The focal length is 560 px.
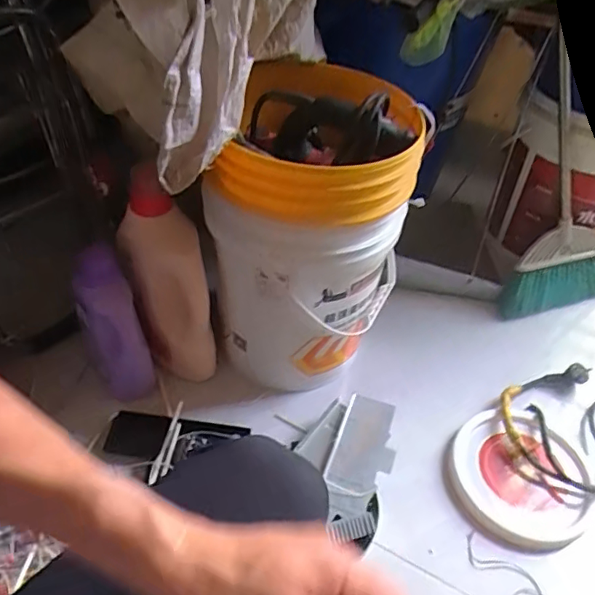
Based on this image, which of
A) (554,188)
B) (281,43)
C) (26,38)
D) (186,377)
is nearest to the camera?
(281,43)

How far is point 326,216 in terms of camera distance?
702 mm

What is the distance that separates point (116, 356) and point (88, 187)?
11.16 inches

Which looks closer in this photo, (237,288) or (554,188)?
(237,288)

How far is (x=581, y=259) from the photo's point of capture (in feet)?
3.866

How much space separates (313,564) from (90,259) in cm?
63.7

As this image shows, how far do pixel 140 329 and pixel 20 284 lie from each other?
224 mm

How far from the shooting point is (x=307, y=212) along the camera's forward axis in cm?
70.3

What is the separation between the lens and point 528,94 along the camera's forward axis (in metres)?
1.045

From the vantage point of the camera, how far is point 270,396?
99.5 centimetres

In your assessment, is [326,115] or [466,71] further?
[466,71]

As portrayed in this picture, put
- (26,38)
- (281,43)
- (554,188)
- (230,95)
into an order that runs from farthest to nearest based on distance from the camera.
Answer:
(554,188), (26,38), (281,43), (230,95)

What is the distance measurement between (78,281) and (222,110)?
0.376 meters

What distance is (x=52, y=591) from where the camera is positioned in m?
0.378

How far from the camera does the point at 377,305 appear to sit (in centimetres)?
92.5

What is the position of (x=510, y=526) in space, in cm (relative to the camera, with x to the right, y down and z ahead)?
(32.2, 34.6, 84.7)

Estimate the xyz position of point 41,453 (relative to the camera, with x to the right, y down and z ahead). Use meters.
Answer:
(-0.137, 0.084, 0.301)

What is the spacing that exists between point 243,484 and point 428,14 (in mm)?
734

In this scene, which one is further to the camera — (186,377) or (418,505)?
(186,377)

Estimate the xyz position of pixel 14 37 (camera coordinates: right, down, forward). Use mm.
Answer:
(-430, -395, 853)

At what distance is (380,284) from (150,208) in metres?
0.383

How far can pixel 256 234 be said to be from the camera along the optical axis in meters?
0.753

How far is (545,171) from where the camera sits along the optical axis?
111.0 centimetres
